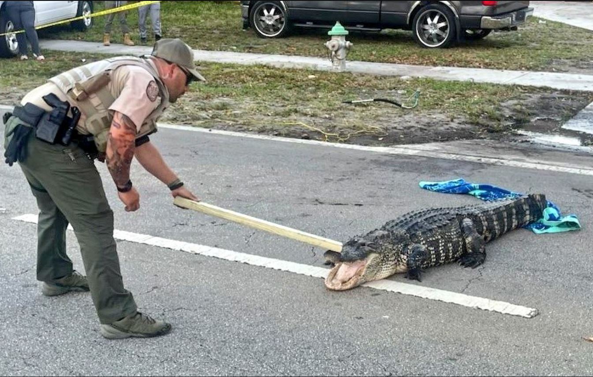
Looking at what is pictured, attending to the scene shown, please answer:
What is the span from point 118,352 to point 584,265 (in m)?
3.17

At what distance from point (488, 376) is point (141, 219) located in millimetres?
3352

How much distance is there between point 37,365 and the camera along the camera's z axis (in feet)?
12.8

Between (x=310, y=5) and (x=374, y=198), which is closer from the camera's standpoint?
(x=374, y=198)

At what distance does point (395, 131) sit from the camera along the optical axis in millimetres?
9250

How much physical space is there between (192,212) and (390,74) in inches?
284

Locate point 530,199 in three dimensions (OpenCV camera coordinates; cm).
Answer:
(183, 9, 593)

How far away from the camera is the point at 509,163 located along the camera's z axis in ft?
25.7

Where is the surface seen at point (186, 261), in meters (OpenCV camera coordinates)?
(-0.76, 0.51, 5.26)

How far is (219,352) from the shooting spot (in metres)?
4.04

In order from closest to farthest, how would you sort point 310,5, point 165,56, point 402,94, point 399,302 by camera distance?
point 165,56, point 399,302, point 402,94, point 310,5

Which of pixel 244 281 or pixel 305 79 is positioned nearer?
pixel 244 281

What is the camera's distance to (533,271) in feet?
16.7

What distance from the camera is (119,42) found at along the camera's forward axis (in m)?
16.7

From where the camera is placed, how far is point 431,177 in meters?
7.34

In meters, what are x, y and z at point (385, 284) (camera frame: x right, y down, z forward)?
(0.58, 0.63, 4.93)

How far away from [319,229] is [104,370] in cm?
246

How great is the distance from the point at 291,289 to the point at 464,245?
1326mm

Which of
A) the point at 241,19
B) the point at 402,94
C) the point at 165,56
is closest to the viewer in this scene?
the point at 165,56

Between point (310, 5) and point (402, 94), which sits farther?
point (310, 5)

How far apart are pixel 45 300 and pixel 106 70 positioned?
1609 millimetres

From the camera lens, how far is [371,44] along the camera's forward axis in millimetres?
16016

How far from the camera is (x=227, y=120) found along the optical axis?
9.90m
